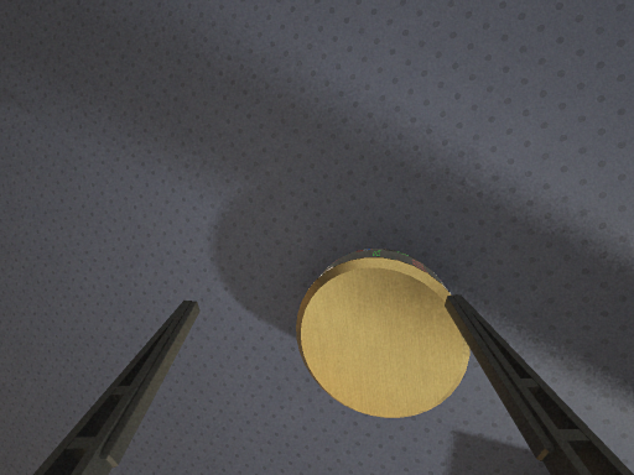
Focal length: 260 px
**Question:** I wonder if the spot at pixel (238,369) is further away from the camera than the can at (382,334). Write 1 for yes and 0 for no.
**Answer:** 1

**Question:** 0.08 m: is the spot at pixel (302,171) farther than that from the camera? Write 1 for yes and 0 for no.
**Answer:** 1

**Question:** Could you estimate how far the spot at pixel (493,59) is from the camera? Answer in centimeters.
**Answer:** About 12.9 cm.

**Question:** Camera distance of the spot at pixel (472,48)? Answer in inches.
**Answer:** Somewhere near 5.2 in.

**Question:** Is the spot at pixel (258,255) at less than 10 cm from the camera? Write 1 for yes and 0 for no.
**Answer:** 0

